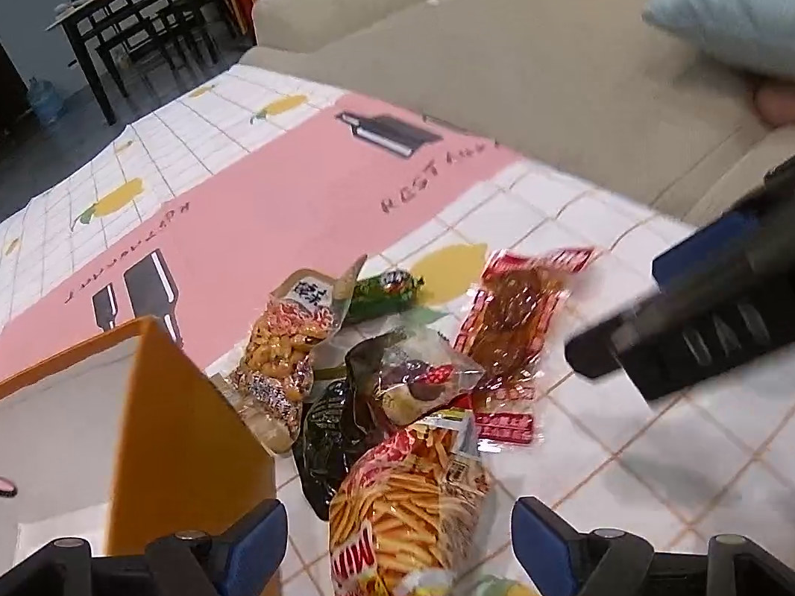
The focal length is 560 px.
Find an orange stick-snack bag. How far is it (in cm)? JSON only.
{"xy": [403, 527], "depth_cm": 18.6}
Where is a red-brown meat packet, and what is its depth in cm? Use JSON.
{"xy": [511, 319], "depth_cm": 29.0}
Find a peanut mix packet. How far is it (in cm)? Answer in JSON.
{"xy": [285, 342], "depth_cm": 30.6}
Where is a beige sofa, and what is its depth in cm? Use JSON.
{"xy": [470, 51], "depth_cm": 57.9}
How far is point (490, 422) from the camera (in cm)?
26.5
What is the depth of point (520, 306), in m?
0.291
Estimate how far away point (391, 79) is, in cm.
59.7
